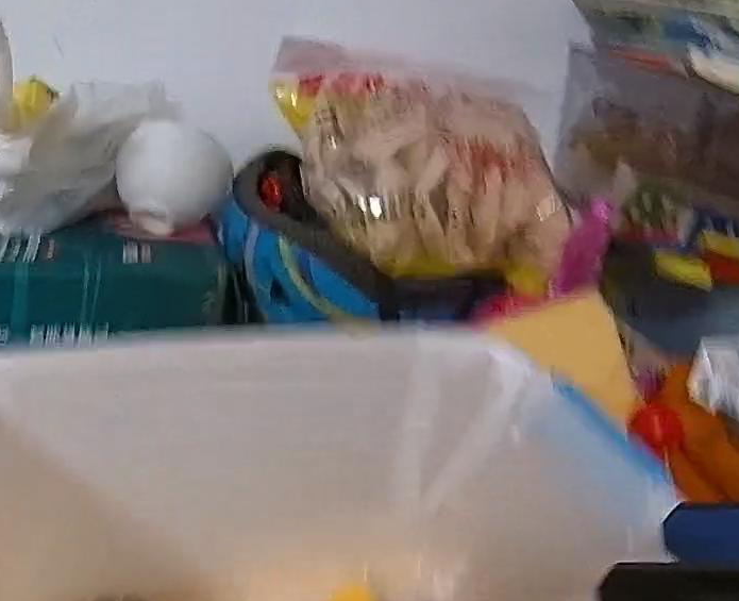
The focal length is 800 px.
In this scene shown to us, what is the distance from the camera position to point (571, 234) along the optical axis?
1.921ft

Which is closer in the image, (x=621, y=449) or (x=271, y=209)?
(x=621, y=449)

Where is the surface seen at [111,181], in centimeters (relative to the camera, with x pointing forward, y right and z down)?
(60.3, -19.9, -10.0)

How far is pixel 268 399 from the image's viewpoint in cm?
33.2

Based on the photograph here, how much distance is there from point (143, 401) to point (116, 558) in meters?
0.081

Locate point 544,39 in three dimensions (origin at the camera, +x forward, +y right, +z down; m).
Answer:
(0.745, 0.177, -0.262)

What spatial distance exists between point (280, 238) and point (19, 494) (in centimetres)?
31.5

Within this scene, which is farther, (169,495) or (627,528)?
(169,495)

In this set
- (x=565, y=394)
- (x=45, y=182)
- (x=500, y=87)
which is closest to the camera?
(x=565, y=394)

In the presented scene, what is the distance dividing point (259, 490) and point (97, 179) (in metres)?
0.347

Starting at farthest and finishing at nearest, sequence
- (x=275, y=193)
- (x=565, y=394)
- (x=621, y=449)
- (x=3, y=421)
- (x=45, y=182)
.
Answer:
(x=275, y=193), (x=45, y=182), (x=565, y=394), (x=621, y=449), (x=3, y=421)

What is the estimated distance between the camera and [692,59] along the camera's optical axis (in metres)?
0.491

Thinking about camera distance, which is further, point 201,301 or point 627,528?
point 201,301

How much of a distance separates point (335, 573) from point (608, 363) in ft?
0.810

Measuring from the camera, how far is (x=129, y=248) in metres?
0.569

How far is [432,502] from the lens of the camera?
0.397m

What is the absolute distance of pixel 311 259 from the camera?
0.568 metres

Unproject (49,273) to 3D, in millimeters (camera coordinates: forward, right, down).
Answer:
(518, -217, -24)

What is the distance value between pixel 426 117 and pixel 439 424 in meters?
0.334

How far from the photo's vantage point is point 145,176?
0.589m

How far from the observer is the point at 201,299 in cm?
55.4

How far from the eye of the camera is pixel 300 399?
1.113ft

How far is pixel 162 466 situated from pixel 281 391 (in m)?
0.060
